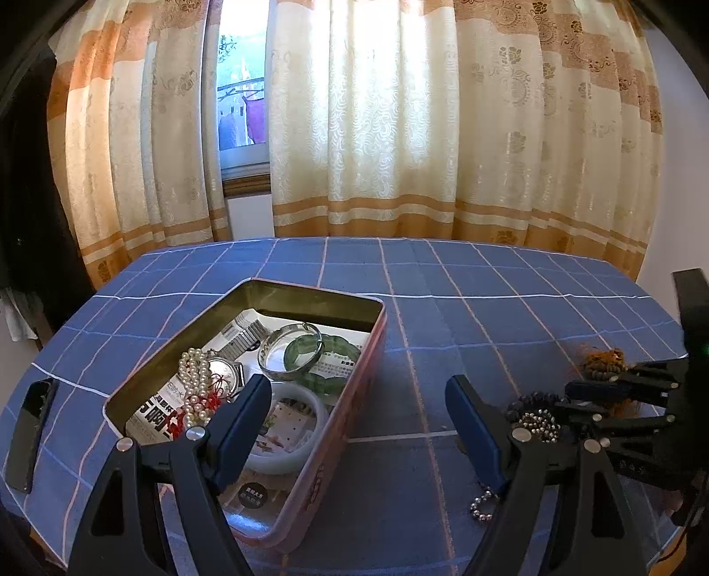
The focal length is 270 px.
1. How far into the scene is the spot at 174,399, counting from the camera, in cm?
around 17.4 cm
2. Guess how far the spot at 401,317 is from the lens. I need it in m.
around 0.284 m
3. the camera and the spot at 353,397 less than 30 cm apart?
yes
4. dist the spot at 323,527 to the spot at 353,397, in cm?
around 8.2 cm
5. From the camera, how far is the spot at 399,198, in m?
around 0.774 m
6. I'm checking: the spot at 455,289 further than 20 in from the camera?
no
